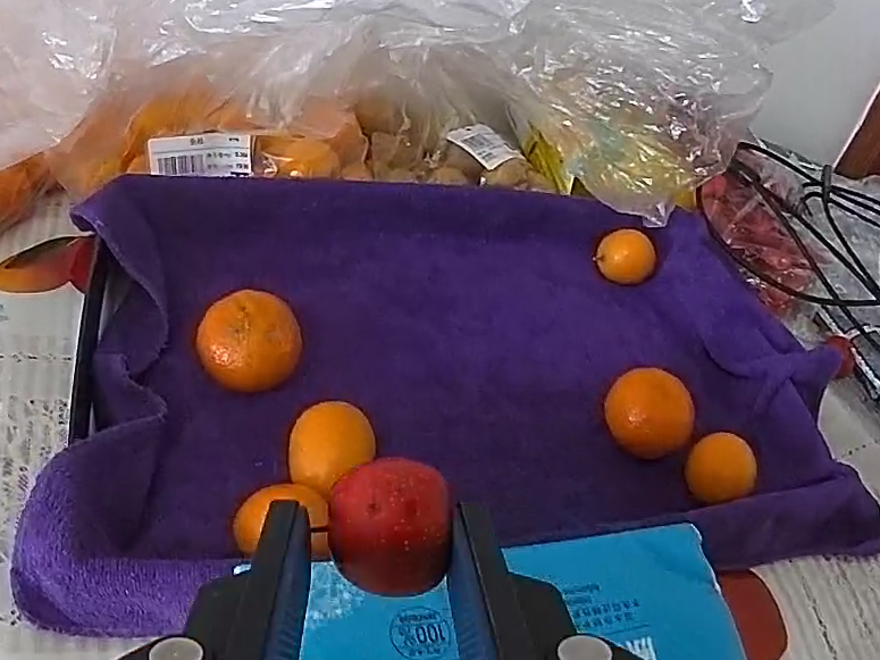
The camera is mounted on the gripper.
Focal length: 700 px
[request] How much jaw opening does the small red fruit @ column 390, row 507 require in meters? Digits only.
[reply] 0.020
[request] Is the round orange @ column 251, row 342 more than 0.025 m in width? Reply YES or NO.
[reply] YES
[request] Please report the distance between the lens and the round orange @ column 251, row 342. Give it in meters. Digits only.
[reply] 0.271
